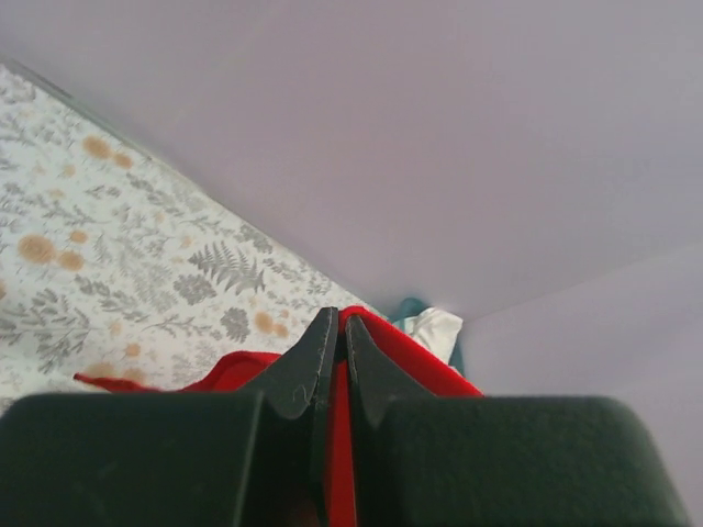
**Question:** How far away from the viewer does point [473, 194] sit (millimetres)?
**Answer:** About 774 millimetres.

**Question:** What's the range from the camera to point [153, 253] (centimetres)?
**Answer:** About 66.2 centimetres.

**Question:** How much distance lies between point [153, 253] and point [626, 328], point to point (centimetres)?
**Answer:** About 89.0 centimetres.

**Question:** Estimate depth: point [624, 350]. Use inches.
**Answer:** About 32.9 inches.

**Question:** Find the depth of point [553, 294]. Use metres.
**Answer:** About 0.987 metres.

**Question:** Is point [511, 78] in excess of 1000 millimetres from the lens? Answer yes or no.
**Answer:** No.

